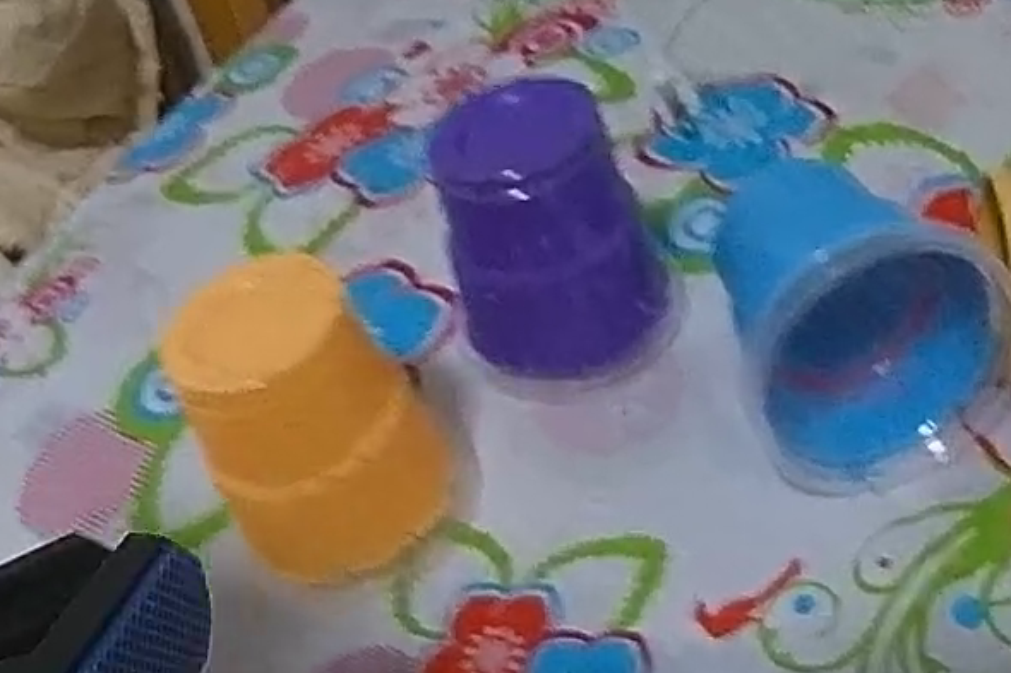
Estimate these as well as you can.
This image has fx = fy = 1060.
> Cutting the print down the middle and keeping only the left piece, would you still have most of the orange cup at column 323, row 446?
yes
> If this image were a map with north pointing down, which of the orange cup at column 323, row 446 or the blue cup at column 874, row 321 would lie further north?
the orange cup
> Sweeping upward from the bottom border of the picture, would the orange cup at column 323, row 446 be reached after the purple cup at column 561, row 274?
no
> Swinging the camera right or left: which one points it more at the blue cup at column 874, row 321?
right
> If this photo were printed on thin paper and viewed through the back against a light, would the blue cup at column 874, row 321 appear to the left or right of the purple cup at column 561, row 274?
left
